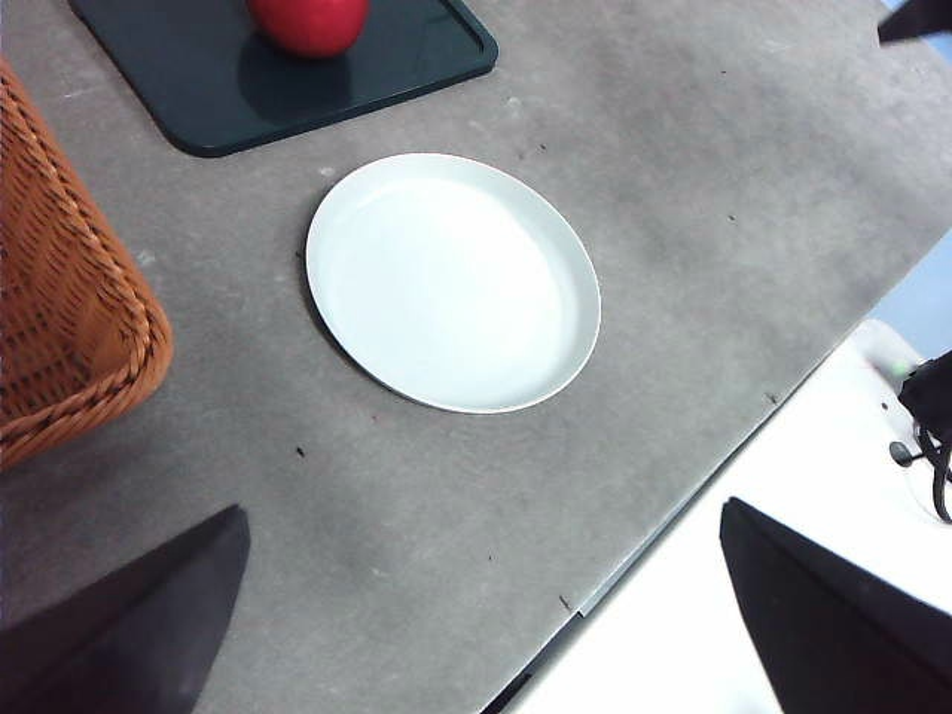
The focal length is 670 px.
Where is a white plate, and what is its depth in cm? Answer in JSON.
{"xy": [454, 283], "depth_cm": 42.6}
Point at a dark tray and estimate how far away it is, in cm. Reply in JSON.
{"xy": [223, 92], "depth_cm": 43.0}
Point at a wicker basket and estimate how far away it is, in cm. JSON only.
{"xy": [84, 326], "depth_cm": 31.2}
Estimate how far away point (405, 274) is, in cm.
41.6
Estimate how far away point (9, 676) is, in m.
0.07
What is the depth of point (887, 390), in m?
0.52
